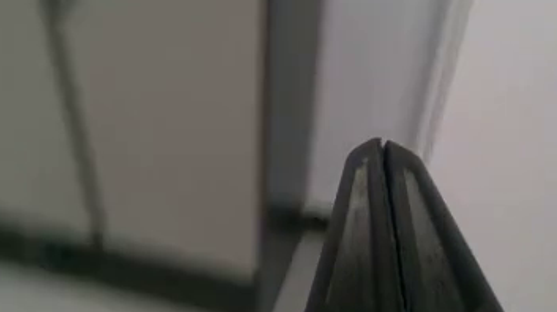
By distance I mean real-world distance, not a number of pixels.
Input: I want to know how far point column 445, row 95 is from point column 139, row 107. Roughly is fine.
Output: 31 centimetres
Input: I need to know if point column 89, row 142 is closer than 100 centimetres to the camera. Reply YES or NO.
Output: YES
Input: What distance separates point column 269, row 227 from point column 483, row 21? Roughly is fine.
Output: 35 centimetres
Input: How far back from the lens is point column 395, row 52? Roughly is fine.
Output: 69 centimetres
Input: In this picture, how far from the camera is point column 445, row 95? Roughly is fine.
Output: 45 centimetres
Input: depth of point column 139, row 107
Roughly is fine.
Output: 56 centimetres
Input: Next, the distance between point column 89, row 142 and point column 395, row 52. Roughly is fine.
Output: 40 centimetres
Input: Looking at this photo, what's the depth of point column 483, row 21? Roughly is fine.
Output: 40 centimetres
